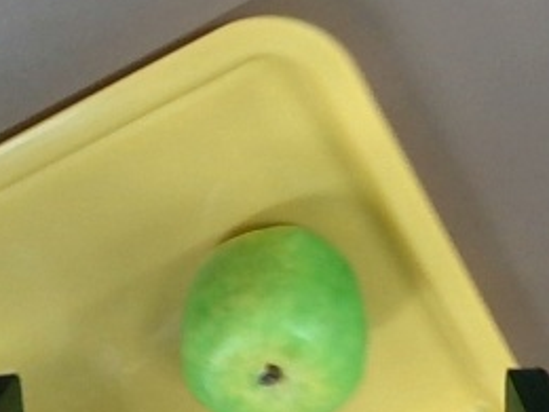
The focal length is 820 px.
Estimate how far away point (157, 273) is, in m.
0.37
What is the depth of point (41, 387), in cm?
39.3
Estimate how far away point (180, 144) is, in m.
0.35
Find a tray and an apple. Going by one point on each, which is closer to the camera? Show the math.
Tray: at (442, 237), depth ≈ 33.4 cm
Apple: at (273, 330), depth ≈ 30.3 cm
Depths: 30.3 < 33.4
Closer to the camera: apple
